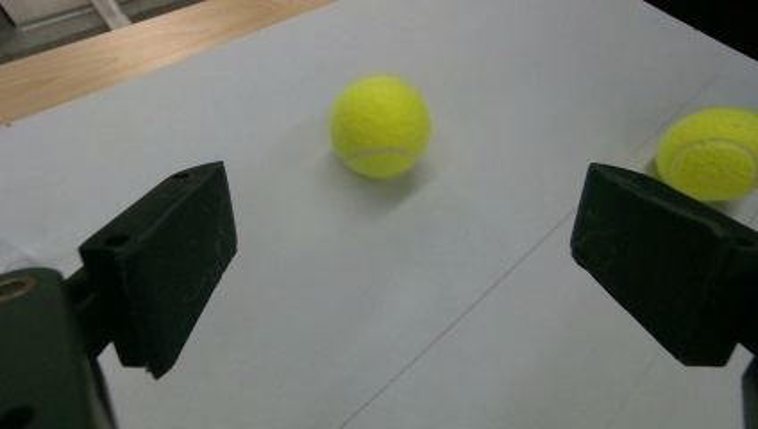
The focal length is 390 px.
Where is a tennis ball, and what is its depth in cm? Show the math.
Position in the image: (379, 115)
Edges: (380, 75), (380, 177)
Size in the image = 177 - 75 = 102 px
Actual size: about 6.2 cm
Distance = focal length * actual size / size in the image = 390 * 6.2 / 102 = 23.7 cm
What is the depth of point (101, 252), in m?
0.061
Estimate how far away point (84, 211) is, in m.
0.236
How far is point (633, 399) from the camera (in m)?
0.215
